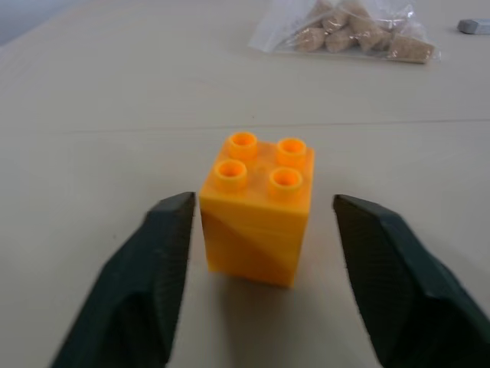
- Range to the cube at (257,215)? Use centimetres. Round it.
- 9 centimetres
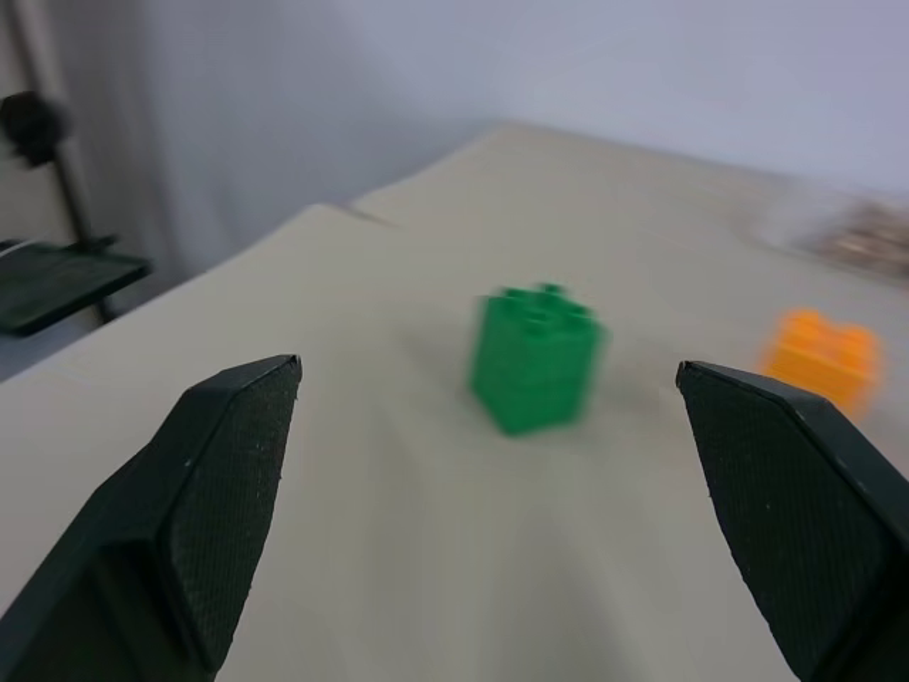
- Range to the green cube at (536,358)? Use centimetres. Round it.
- 19 centimetres
